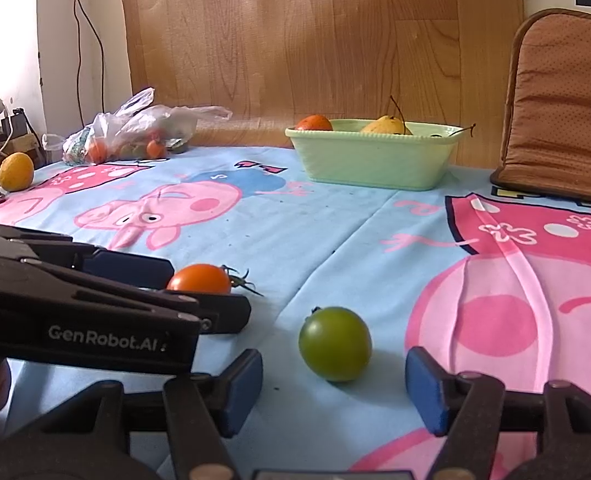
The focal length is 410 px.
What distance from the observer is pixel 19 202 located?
1.486 ft

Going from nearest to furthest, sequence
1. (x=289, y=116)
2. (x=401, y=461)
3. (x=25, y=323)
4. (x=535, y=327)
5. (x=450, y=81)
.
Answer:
(x=25, y=323) < (x=401, y=461) < (x=535, y=327) < (x=450, y=81) < (x=289, y=116)

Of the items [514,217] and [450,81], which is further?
[450,81]

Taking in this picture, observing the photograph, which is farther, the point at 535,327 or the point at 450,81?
the point at 450,81

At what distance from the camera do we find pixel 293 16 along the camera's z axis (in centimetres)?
56.4

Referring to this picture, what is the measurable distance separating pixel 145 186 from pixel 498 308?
1.279 ft

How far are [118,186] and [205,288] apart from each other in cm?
32.6

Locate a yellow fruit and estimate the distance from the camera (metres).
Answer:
(16, 170), 0.519 metres

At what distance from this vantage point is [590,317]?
0.162 meters

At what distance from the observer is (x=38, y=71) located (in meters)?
0.725

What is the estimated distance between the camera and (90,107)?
852 millimetres

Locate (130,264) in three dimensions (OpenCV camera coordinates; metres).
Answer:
(-0.089, 0.012, 0.208)

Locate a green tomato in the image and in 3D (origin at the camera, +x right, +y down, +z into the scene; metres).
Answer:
(336, 343), at (0.015, 0.038, 0.147)

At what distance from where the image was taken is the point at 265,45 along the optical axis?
0.611 meters

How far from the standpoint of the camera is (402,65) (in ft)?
1.722

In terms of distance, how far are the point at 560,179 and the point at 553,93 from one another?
13.4 centimetres

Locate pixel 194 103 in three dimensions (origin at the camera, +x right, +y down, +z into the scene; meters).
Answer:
(-0.195, -0.260, 0.737)

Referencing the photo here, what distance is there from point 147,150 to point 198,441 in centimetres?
62.6

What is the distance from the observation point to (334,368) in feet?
0.483
